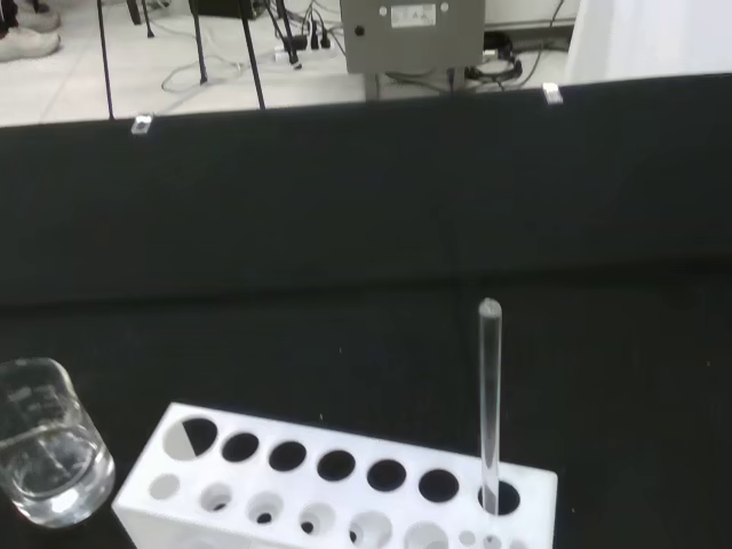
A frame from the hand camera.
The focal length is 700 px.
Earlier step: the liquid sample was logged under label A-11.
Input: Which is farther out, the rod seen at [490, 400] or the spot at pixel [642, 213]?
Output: The spot at pixel [642, 213]
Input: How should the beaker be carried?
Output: Upright and gently, to avoid spills
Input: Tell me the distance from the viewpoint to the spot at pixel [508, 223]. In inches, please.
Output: 26.4 in
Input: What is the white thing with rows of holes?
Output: A test tube rack
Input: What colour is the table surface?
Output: Black
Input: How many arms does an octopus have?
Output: Eight
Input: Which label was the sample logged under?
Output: The sample was logged under label A-11.
